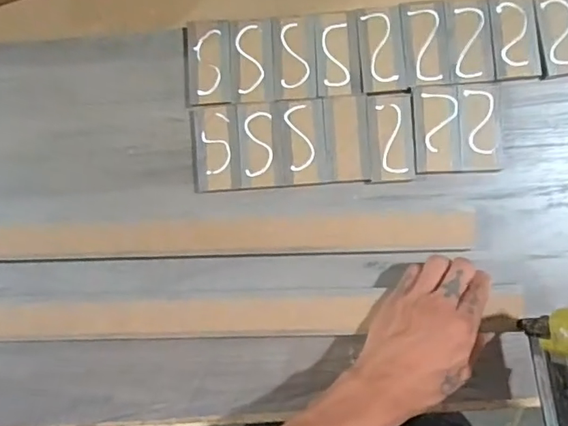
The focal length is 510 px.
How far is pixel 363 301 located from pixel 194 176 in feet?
0.64

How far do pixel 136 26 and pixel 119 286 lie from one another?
10.02 inches

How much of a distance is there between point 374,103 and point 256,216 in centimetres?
15.2

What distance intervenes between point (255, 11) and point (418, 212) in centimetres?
24.9

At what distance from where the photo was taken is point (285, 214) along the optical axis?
472mm

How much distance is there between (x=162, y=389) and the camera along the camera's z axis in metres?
0.48

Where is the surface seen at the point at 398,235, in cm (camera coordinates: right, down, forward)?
(10.5, 2.1, 46.3)

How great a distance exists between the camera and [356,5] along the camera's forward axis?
0.49 metres

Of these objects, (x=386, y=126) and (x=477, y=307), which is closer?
(x=477, y=307)

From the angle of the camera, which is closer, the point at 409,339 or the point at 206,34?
the point at 409,339

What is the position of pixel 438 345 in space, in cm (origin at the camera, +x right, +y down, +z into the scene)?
(11.7, 10.0, 38.2)

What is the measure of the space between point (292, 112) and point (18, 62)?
273 millimetres

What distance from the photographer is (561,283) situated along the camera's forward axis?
454mm

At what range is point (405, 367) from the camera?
385 millimetres

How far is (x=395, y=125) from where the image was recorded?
1.534 feet

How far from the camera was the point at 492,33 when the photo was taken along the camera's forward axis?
0.47 m

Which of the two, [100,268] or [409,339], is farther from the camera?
[100,268]

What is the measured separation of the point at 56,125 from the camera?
495mm

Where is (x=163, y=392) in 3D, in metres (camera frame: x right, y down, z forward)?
(-0.113, 0.168, 0.477)

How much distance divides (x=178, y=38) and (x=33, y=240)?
235mm

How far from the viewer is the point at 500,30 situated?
0.47 meters
